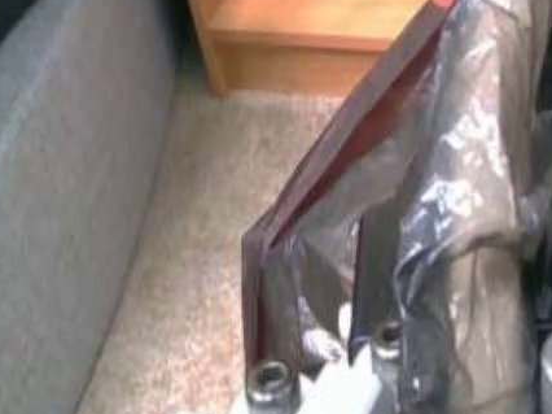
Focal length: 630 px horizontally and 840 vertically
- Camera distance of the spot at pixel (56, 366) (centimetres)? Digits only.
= 52.8
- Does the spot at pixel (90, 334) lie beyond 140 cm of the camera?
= nope
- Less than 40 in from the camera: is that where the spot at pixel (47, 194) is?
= yep
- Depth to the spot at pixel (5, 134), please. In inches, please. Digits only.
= 18.3
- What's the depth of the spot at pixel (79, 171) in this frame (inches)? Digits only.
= 21.4
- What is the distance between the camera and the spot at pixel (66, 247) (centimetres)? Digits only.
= 53.1
